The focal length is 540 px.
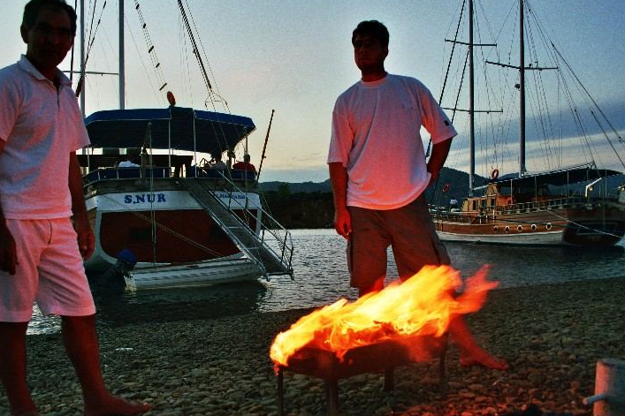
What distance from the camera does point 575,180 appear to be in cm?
3832

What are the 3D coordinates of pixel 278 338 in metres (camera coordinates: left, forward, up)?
(0.22, 3.38, -0.82)

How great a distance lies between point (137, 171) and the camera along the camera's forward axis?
18.6m

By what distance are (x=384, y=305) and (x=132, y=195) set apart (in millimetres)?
16389

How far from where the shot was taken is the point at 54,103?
3149mm

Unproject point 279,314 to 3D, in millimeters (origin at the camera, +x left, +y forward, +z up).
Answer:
(599, 9831, -1956)

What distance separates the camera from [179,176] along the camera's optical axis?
67.1 ft

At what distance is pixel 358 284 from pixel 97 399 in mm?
1881

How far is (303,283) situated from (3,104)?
17899mm

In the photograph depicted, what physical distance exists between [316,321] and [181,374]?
2241 mm

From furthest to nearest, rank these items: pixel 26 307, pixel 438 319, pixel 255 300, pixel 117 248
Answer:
1. pixel 117 248
2. pixel 255 300
3. pixel 438 319
4. pixel 26 307

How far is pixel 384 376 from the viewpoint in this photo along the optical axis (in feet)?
13.1

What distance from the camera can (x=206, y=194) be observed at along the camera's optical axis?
18.9 m

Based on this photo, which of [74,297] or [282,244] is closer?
[74,297]

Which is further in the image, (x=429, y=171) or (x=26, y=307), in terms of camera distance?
(x=429, y=171)

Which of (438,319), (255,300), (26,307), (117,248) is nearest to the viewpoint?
(26,307)

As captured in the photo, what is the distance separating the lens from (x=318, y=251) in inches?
1648

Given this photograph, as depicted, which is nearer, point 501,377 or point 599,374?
point 599,374

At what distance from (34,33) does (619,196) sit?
111 feet

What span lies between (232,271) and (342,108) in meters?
14.3

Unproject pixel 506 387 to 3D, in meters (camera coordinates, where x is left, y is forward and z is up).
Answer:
(-1.38, 3.86, -1.28)

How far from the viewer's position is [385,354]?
3.29 m

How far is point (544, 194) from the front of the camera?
39.0 m
